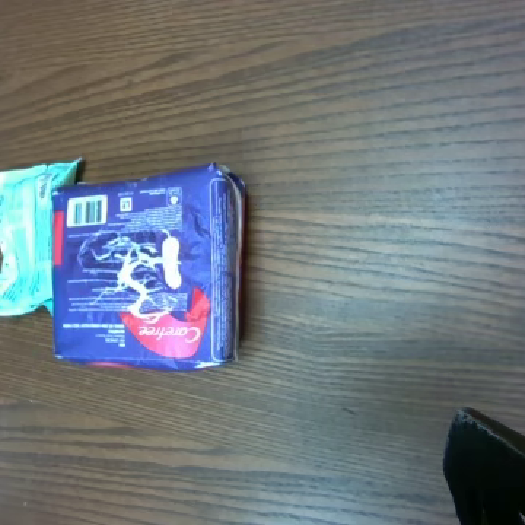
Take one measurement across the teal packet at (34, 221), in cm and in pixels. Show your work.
Real span ≈ 11.6 cm
Endpoints: (33, 310), (35, 167)
Span in pixels = sqrt((35 - 33)^2 + (310 - 167)^2) = 143 px
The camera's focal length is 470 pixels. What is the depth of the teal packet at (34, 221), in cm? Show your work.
Depth = focal length * real span / span in pixels = 470 * 11.6 / 143 = 38.1 cm
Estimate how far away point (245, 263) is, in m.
0.329
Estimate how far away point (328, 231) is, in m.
0.308
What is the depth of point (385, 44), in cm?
30.2
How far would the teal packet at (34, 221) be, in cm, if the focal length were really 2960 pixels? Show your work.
Depth = focal length * real span / span in pixels = 2960 * 11.6 / 143 = 240.1 cm
